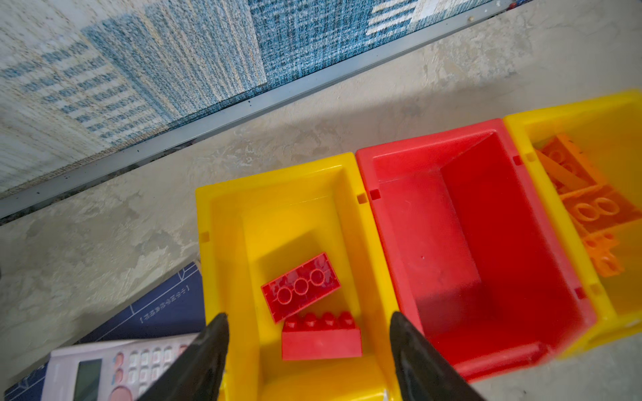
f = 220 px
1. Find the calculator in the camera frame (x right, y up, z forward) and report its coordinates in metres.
[-0.160, -0.134, 0.180]
